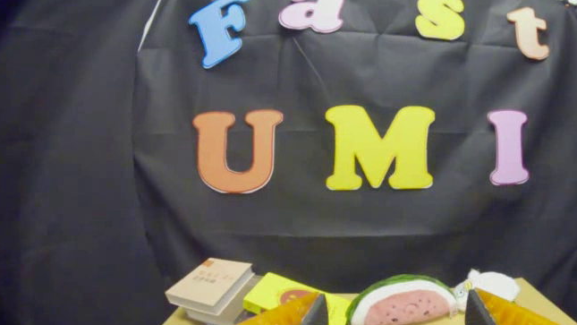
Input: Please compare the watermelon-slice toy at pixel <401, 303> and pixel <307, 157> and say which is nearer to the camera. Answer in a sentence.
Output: Comparing the watermelon-slice toy at pixel <401, 303> and pixel <307, 157>, the smaller distance from the camera belongs to the watermelon-slice toy at pixel <401, 303>.
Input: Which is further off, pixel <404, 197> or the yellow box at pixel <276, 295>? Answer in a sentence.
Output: Of pixel <404, 197> and the yellow box at pixel <276, 295>, the one farther from the camera is pixel <404, 197>.
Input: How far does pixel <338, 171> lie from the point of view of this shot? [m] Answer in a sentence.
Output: Looking through the camera, pixel <338, 171> is about 0.934 metres away.
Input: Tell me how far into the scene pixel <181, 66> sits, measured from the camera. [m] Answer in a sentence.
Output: Pixel <181, 66> sits 1.074 metres from the camera.
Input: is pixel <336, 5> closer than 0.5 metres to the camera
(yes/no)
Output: No
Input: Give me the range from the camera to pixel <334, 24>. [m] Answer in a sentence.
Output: Relative to the camera, pixel <334, 24> sits at a depth of 0.944 metres.
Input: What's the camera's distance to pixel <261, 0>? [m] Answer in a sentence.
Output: Pixel <261, 0> appears at a camera distance of 1.007 metres.
